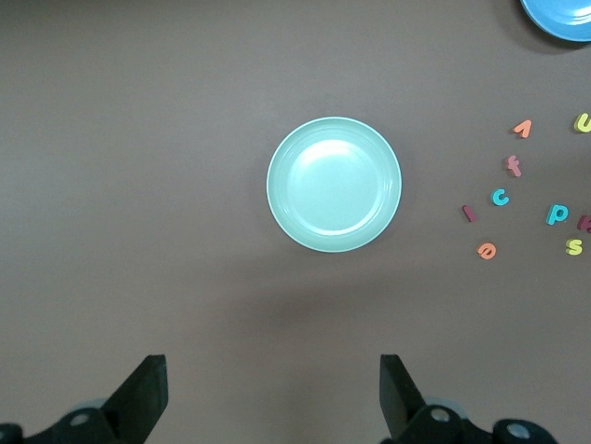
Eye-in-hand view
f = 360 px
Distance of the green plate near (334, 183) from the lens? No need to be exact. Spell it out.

Five hundred forty-six millimetres.

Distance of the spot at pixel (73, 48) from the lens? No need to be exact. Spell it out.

Five hundred thirty-six millimetres.

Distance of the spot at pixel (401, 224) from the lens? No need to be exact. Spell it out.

Five hundred fifty-eight millimetres.

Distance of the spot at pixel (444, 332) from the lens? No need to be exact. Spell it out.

Five hundred seventy-nine millimetres.

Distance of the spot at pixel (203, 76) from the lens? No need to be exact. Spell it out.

Five hundred thirty-six millimetres.

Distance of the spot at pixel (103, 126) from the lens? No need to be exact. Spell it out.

Five hundred fifty-one millimetres.

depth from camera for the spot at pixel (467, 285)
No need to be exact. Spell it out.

Five hundred sixty-eight millimetres.

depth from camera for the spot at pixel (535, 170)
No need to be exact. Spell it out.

Five hundred forty millimetres.

